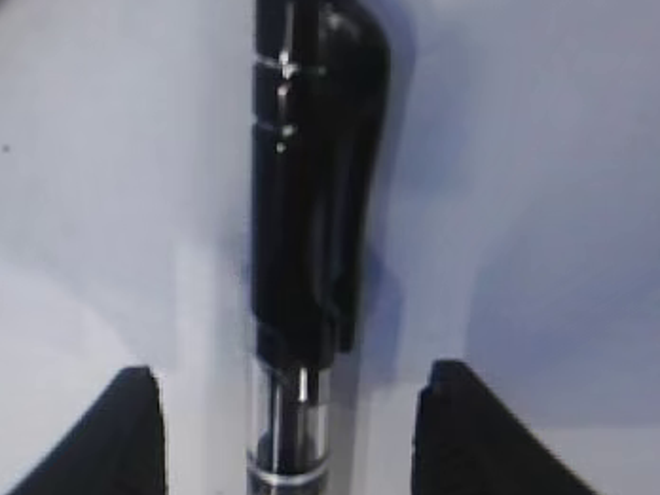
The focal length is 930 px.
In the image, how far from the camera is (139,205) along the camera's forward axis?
12.7 centimetres

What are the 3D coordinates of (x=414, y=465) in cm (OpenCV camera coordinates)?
(1.1, 2.7, 11.9)

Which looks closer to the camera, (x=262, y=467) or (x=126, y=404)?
(x=126, y=404)

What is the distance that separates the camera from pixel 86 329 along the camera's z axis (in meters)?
0.138

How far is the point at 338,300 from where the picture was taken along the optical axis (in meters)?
0.119

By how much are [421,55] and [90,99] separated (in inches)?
1.73

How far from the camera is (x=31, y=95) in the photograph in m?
0.122

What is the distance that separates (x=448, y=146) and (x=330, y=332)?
0.092ft

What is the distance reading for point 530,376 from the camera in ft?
0.420

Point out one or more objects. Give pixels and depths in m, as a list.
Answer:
- black pen (298, 310): 0.117 m

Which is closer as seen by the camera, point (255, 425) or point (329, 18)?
point (329, 18)

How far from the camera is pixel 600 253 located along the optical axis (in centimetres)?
11.8

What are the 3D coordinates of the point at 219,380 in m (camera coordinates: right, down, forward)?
(-0.016, 0.019, 0.138)

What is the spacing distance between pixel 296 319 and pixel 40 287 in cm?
4.3

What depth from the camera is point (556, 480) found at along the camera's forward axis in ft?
0.297

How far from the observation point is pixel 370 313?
12.7cm

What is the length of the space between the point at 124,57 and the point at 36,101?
1.5 cm
